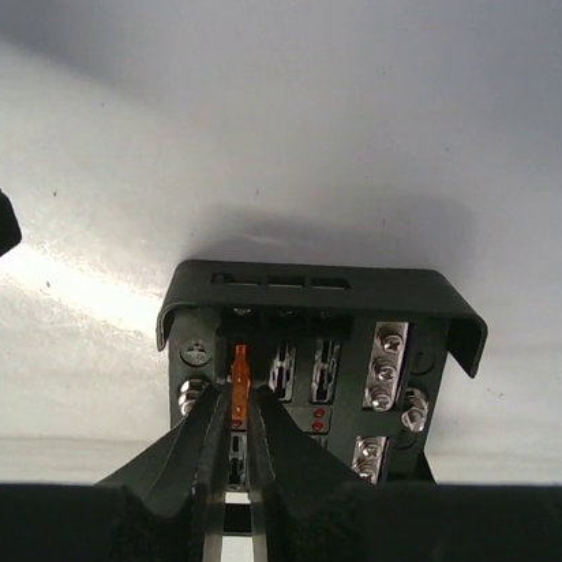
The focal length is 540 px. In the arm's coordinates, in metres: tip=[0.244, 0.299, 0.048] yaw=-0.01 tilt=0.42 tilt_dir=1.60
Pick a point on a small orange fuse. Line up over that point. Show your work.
Small orange fuse: at (240, 368)
Where the gripper would land: (228, 387)
Offset right in the picture ~ 0.004 m
Offset up in the picture ~ 0.005 m
Picture right, in the arm's axes = (cos(yaw), sin(yaw)) = (cos(-0.01), sin(-0.01)) = (1.000, -0.010)
Picture up, in the arm's axes = (-sin(yaw), cos(yaw)) = (0.010, 1.000)
Move = offset right * picture right + offset up * picture up = 0.004 * (1.000, -0.010) + 0.005 * (0.010, 1.000) = (0.004, 0.005) m
New position = tip + move = (0.244, 0.299) + (0.004, 0.005) = (0.248, 0.304) m
Distance to move = sqrt(0.004**2 + 0.005**2) = 0.006 m
Already lined up (within 0.02 m)? 0.006 < 0.02, so yes
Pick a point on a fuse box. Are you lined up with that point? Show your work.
Fuse box: at (318, 291)
Where the gripper would land: (228, 387)
Offset right in the picture ~ 0.025 m
Offset up in the picture ~ 0.025 m
Picture right, in the arm's axes = (cos(yaw), sin(yaw)) = (cos(-0.01), sin(-0.01)) = (1.000, -0.010)
Picture up, in the arm's axes = (-sin(yaw), cos(yaw)) = (0.010, 1.000)
Move = offset right * picture right + offset up * picture up = 0.025 * (1.000, -0.010) + 0.025 * (0.010, 1.000) = (0.025, 0.025) m
New position = tip + move = (0.244, 0.299) + (0.025, 0.025) = (0.269, 0.324) m
Distance to move = sqrt(0.025**2 + 0.025**2) = 0.035 m
Lined up (within 0.02 m)? 0.035 >= 0.02, so no
